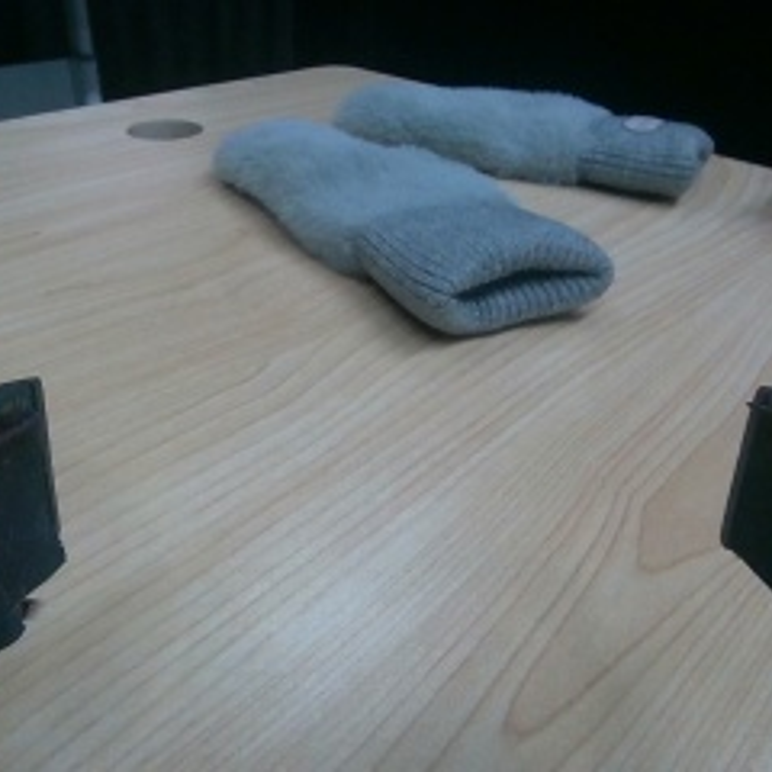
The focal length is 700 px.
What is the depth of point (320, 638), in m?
0.15
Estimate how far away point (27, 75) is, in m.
1.22
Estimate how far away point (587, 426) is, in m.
0.22
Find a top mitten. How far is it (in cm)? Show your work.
Location: (538, 136)
Endpoints: (339, 112), (707, 157)
Size in pixels = √((707 - 339)² + (157 - 112)²) = 371 px
True size ≈ 21.2 cm
Distance from the camera = focal length × true size / size in pixels = 700 × 21.2 / 371 = 40.0 cm
